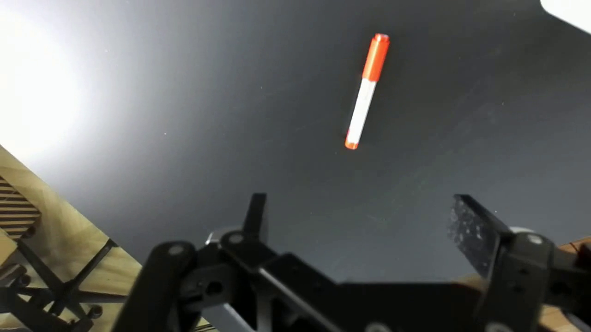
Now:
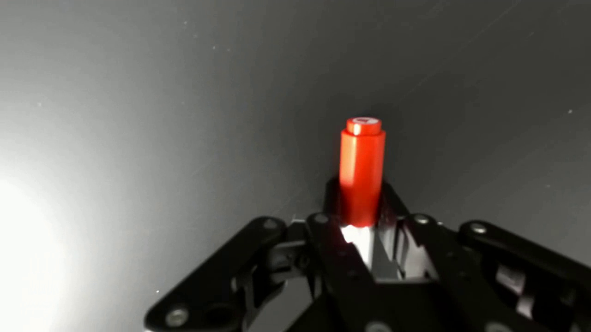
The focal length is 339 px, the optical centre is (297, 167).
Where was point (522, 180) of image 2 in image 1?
[433, 82]
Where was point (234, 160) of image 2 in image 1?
[320, 33]
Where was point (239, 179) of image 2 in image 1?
[319, 43]
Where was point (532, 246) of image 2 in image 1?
on the gripper
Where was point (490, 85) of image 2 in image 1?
[433, 34]
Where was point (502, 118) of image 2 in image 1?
[433, 50]
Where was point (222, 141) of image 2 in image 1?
[319, 23]
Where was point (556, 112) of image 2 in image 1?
[454, 55]
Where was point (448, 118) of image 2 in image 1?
[413, 43]
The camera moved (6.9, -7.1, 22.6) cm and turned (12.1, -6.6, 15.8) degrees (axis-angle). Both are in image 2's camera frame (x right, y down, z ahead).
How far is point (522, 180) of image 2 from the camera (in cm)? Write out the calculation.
Same point in image 1: (433, 82)
Lens distortion: small
With the camera's turn undone = (433, 82) rotated by (-12.1, 6.6, -15.8) degrees = (454, 113)
Parallax in x = 454 - 522 = -68 px
Pixels from centre = 454 - 297 = 157 px
Depth = (focal length * move right - pixels from centre * move ahead) / parallax = (339 * 6.9 - 157 * 22.6) / (-68) = (2339.1 - 3548.2) / (-68) = -1209.1 / (-68) = 17.8 cm
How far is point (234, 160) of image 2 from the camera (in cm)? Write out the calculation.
Same point in image 1: (320, 33)
Lens distortion: small
With the camera's turn undone = (320, 33) rotated by (-12.1, 6.6, -15.8) degrees = (331, 103)
Parallax in x = 331 - 234 = 97 px
Pixels from centre = 331 - 297 = 34 px
Depth = (focal length * move right - pixels from centre * move ahead) / parallax = (339 * 6.9 - 34 * 22.6) / 97 = (2339.1 - 768.4) / 97 = 1570.7 / 97 = 16.2 cm
